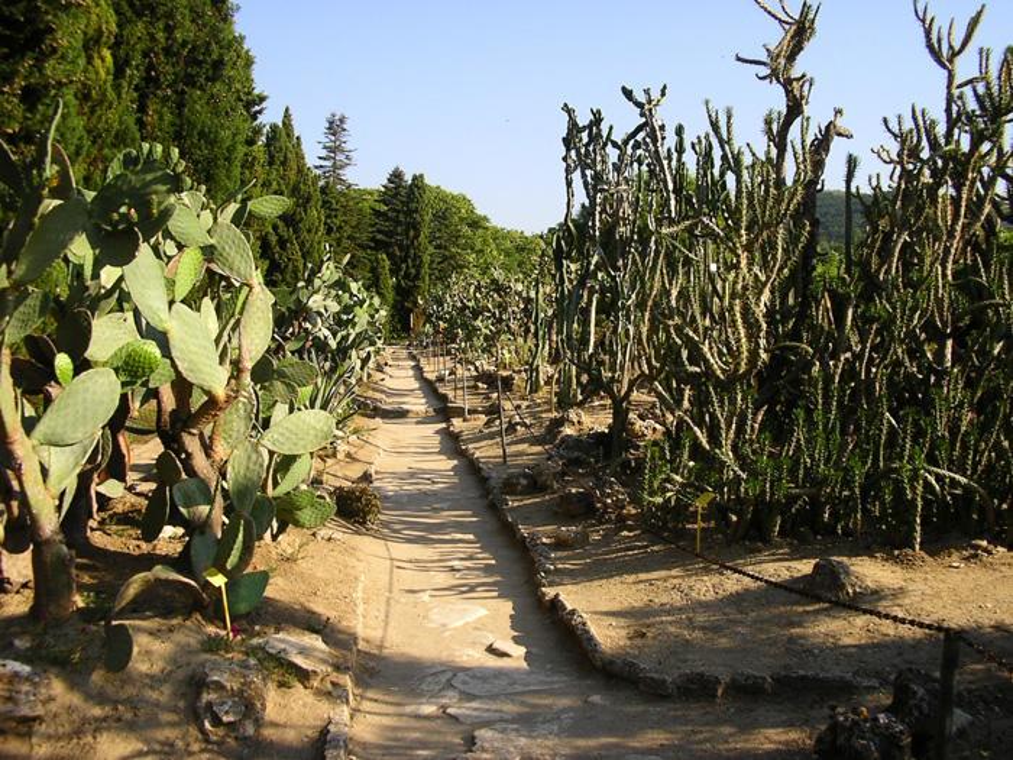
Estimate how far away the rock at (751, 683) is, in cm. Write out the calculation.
Edge pixels: (729, 680), (773, 686)
Actual size ≈ 19.4 cm
Size in pixels = √((773 - 729)² + (686 - 680)²) = 44 px
Focal length ≈ 890 px
Distance = focal length × actual size / size in pixels = 890 × 19.4 / 44 = 392.4 cm
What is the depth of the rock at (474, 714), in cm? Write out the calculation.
Edge pixels: (445, 714), (509, 710)
Actual size ≈ 27.8 cm
Size in pixels = √((509 - 445)² + (714 - 710)²) = 64 px
Distance = focal length × actual size / size in pixels = 890 × 27.8 / 64 = 386.6 cm
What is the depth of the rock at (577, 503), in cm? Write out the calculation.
Edge pixels: (555, 503), (595, 503)
Actual size ≈ 31.5 cm
Size in pixels = 595 - 555 = 40 px
Distance = focal length × actual size / size in pixels = 890 × 31.5 / 40 = 700.9 cm
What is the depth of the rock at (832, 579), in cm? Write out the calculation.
Edge pixels: (809, 572), (865, 592)
Actual size ≈ 30.6 cm
Size in pixels = √((865 - 809)² + (592 - 572)²) = 59 px
Distance = focal length × actual size / size in pixels = 890 × 30.6 / 59 = 461.6 cm
